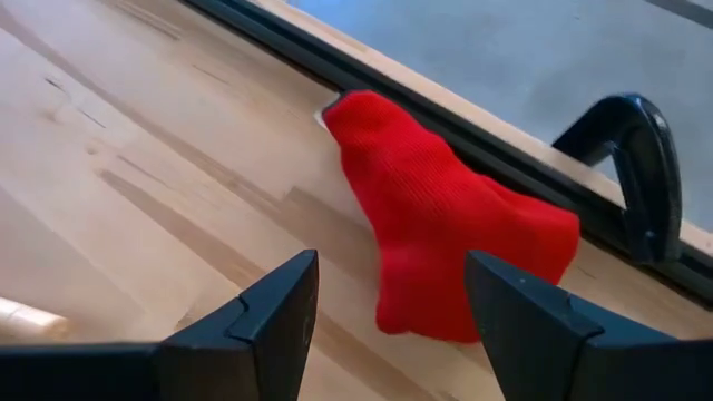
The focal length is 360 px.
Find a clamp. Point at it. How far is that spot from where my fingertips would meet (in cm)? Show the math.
Where the fingertips would meet: at (398, 262), depth ≈ 10.9 cm
Clamp: at (630, 145), depth ≈ 19.4 cm
Forward = object depth − fingertip depth = 19.4 − 10.9 = 8.5 cm
Right of the fingertips ≈ 13.4 cm
Down from the fingertips ≈ -4.9 cm
Total distance = √(forward² + right² + down²) = √(8.5² + 13.4² + (-4.9)²) = 16.6 cm
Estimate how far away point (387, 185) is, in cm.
17.2
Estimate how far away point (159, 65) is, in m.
0.265
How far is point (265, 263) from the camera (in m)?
0.218
